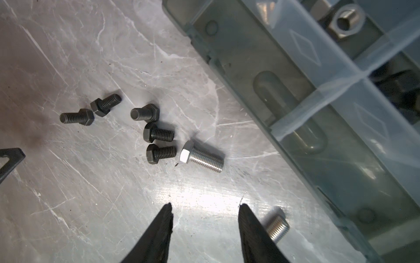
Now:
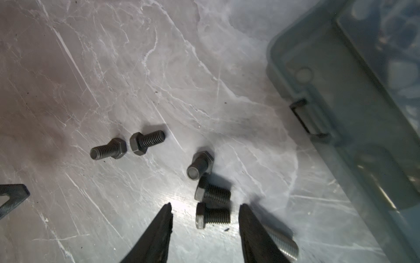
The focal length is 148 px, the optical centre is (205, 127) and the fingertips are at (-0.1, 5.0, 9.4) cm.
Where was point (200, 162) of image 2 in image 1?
[144, 109]
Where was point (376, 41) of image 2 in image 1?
out of view
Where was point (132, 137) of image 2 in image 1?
[92, 102]
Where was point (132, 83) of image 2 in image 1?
[90, 60]
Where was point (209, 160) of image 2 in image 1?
[154, 109]
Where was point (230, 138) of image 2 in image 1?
[169, 89]
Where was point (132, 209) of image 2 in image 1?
[105, 166]
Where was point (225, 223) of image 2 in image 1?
[173, 157]
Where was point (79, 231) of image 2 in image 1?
[67, 196]
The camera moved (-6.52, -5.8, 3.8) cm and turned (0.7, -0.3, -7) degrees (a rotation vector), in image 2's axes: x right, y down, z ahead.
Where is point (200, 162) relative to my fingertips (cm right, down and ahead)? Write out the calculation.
In image 1: (144, 109)
Lens distortion: small
With the camera's turn undone = (144, 109) rotated by (-0.7, 0.3, 7) degrees = (148, 104)
Disparity in y = 104 - 162 = -58 px
Pixels from centre = 104 - 127 = -23 px
Depth = (focal length * move down - pixels from centre * move ahead) / disparity = (148 * (-5.8) - (-23) * 3.8) / (-58) = (-858.4 - (-87.4)) / (-58) = -771 / (-58) = 13.3 cm
Right of the camera ~ -0.4 cm
Down from the camera ~ 2.9 cm
Offset = (right, down, depth) - fingertips = (-0.4, 2.9, 13.3) - (-0.1, 5.0, 9.4) = (-0.3, -2.1, 3.9) cm
Between the fingers? no
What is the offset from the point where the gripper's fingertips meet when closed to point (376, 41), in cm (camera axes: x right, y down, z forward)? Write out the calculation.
In image 1: out of view, so can't triangulate
Depth by eye ~ 10.4 cm
Right of the camera ~ 12.1 cm
Down from the camera ~ -5.7 cm
Offset = (right, down, depth) - fingertips = (12.1, -5.7, 10.4) - (-0.1, 5.0, 9.4) = (12.2, -10.7, 1.0) cm
Between the fingers? no
